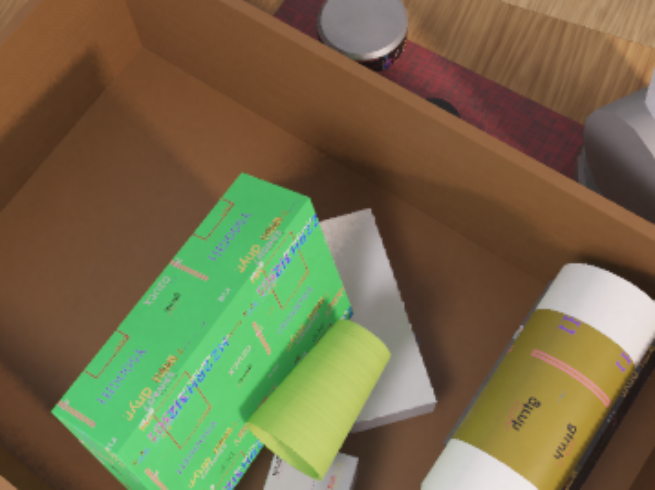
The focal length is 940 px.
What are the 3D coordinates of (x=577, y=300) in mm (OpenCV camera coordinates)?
(167, 37, 656)

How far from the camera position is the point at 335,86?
74.1 centimetres

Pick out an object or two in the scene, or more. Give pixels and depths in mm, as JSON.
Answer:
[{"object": "bottle", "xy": [516, 448], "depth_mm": 620}]

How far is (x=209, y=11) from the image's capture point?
762 millimetres

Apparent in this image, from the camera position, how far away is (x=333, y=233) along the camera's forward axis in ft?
2.61

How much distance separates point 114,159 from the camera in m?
0.87

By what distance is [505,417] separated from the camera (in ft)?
2.07

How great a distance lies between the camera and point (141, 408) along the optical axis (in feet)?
1.85

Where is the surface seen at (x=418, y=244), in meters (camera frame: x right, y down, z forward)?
(0.078, -0.001, 0.834)

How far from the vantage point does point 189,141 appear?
2.878 feet

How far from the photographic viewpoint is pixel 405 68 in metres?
0.90
